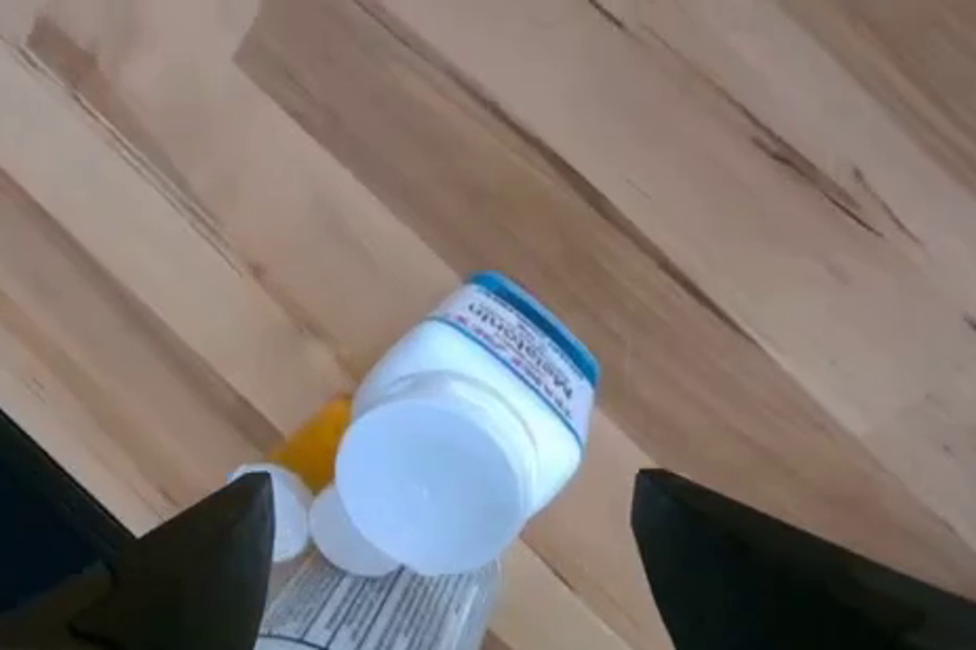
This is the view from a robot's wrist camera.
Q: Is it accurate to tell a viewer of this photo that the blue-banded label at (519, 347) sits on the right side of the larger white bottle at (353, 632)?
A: Yes.
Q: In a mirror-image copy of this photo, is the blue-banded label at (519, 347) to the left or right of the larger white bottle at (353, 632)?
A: Left.
